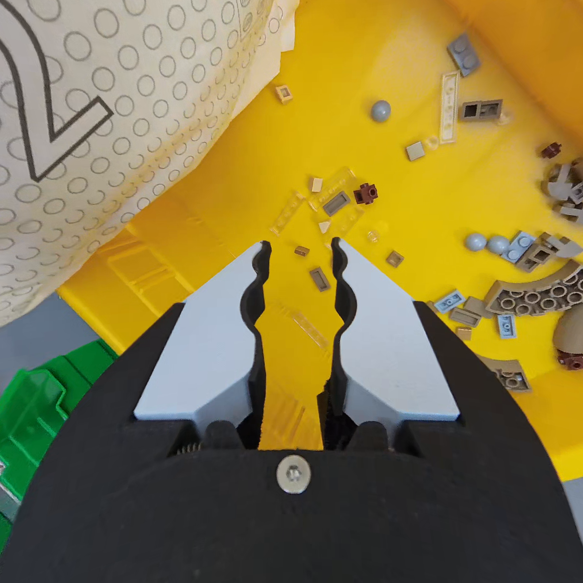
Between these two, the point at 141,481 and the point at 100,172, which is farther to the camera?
the point at 100,172

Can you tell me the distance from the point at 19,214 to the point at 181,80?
6.3 centimetres

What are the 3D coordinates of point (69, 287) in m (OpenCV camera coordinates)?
(-0.102, -0.003, 0.140)

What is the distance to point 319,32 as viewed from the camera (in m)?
0.143

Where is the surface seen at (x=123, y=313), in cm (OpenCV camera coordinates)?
(-8.2, 1.0, 15.0)

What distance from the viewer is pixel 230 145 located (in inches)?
7.27

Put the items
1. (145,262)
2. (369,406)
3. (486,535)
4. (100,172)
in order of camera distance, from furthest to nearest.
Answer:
(145,262)
(100,172)
(369,406)
(486,535)

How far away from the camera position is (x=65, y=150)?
0.081 m

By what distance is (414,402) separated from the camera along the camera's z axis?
0.066 m

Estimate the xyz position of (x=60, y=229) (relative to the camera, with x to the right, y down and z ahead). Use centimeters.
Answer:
(-7.6, -2.1, 9.9)

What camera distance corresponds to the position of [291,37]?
0.476 feet

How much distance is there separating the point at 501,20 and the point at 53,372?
0.326m

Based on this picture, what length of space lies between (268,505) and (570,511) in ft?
0.164

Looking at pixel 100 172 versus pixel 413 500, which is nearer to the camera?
pixel 413 500

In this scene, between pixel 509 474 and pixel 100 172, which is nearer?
pixel 509 474

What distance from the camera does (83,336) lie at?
357 millimetres

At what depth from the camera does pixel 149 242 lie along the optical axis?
179mm

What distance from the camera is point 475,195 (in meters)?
0.149

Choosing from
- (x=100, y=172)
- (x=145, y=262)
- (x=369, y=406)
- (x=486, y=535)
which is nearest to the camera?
(x=486, y=535)

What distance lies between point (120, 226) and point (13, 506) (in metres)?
0.958

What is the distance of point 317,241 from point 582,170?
0.133 m

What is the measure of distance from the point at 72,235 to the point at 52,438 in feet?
1.237

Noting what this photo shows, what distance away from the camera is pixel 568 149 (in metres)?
0.127
